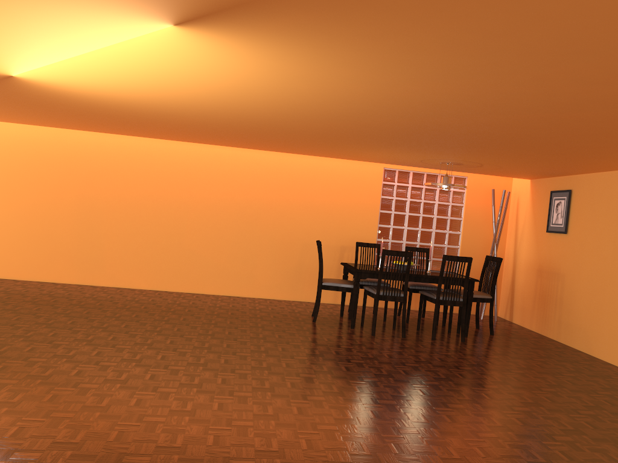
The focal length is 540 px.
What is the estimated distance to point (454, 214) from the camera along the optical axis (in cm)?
668

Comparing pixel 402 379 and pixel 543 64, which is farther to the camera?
pixel 402 379

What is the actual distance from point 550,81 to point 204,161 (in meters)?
4.58

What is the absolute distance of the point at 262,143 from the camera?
5.31 meters

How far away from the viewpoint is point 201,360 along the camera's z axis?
11.9 feet

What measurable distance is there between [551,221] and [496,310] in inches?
50.3

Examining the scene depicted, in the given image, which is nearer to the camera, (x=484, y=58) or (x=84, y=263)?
(x=484, y=58)

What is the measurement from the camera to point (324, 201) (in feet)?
21.2

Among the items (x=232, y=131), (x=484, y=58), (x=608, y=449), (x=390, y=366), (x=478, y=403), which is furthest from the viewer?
(x=232, y=131)

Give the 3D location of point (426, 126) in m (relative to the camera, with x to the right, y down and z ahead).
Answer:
(0.79, -0.71, 3.62)

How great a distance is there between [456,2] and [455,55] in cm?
51

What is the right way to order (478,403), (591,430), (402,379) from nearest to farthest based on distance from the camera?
1. (591,430)
2. (478,403)
3. (402,379)

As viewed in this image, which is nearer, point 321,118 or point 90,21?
point 90,21

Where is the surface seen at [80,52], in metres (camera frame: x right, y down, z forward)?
(-1.09, -0.86, 2.56)

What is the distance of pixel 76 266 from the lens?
6151mm

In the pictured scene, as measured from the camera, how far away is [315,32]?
1975 millimetres

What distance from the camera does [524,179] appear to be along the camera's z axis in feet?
21.1

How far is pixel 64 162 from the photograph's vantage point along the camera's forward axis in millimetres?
6092

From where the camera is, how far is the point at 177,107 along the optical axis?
12.4ft

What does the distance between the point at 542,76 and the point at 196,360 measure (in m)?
2.67

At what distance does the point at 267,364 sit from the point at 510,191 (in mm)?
4407

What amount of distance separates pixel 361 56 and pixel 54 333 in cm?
308

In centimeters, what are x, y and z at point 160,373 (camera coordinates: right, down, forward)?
(-90, 86, 325)
